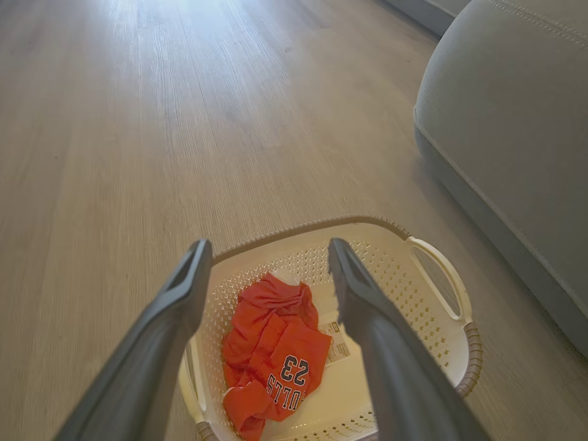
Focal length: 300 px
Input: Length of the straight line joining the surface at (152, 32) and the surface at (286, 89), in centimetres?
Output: Approx. 69.5 cm.
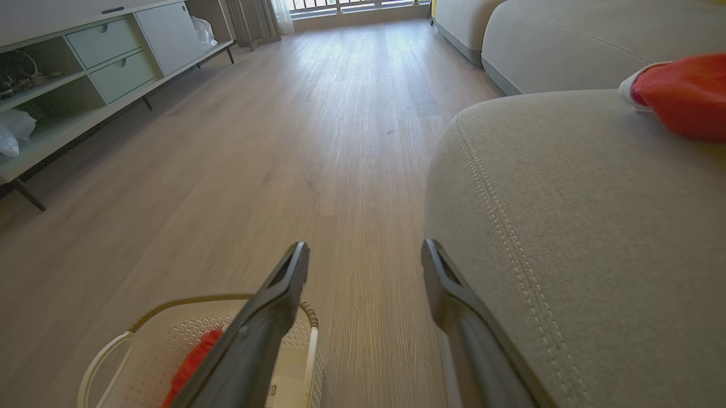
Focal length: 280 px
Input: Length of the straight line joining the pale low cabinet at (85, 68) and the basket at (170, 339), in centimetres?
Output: Approx. 131.0 cm.
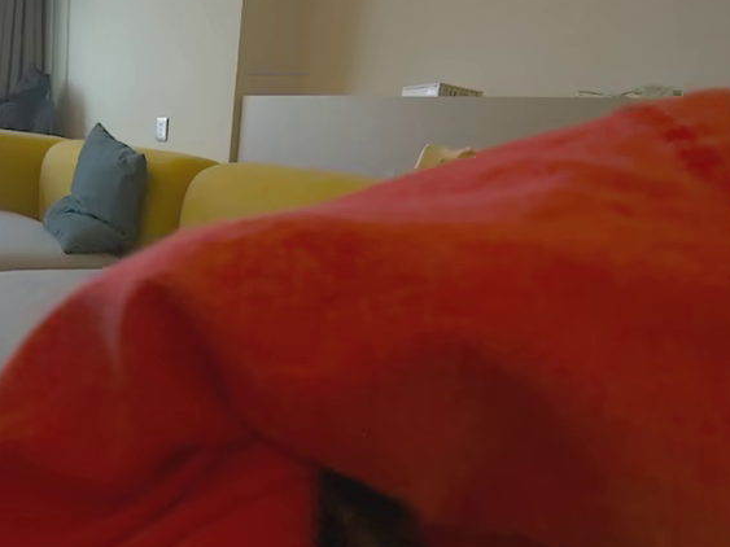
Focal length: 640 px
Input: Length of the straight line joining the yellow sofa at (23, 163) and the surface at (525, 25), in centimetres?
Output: Approx. 182.7 cm.
